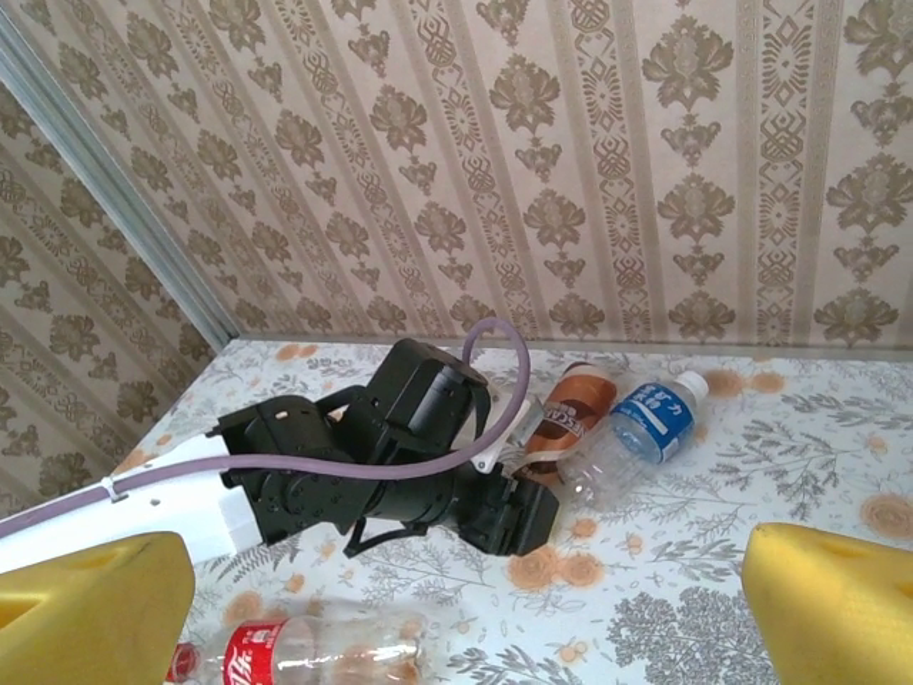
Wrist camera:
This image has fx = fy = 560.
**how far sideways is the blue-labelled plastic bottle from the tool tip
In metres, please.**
0.166 to the right

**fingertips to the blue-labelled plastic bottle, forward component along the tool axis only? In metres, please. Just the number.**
0.339

